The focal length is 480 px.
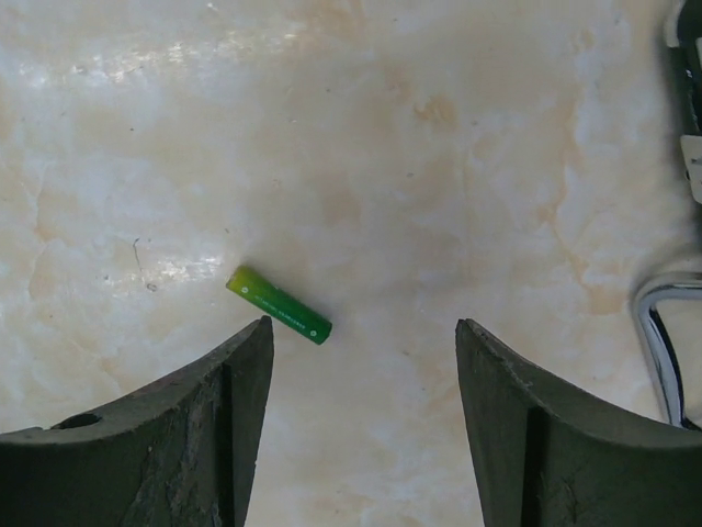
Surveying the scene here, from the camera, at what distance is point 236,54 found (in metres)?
0.158

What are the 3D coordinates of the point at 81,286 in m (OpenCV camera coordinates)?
(-0.100, 0.008, 0.180)

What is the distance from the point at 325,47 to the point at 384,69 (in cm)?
2.1

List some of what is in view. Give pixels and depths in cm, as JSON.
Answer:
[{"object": "green battery", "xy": [278, 306], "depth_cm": 18.4}]

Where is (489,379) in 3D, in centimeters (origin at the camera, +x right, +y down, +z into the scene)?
(3.1, 2.6, 10.5)

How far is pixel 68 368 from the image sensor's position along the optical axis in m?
0.191

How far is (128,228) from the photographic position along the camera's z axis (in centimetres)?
17.5

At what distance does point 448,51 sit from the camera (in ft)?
0.533

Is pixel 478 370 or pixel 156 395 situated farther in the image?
pixel 478 370

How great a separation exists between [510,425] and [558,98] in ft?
0.430

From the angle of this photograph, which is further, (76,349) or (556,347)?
(556,347)

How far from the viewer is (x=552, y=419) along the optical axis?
2.91 inches

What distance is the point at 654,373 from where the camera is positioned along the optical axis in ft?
0.704

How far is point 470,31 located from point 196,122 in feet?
0.323

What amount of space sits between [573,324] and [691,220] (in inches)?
2.60

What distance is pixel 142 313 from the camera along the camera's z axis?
7.33 inches

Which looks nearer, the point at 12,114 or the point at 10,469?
the point at 10,469

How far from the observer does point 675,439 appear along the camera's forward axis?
0.198 feet
